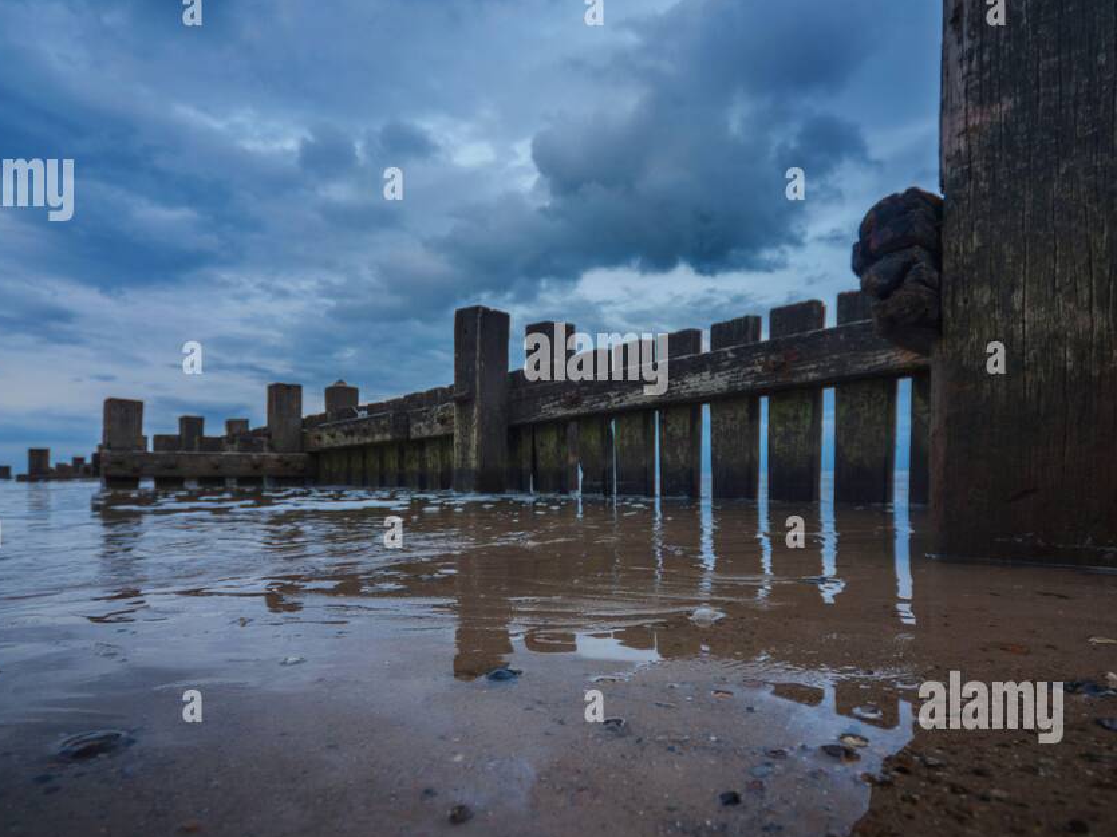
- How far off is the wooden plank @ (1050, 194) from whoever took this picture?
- 1.32 m
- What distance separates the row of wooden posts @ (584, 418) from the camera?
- 2.94 m
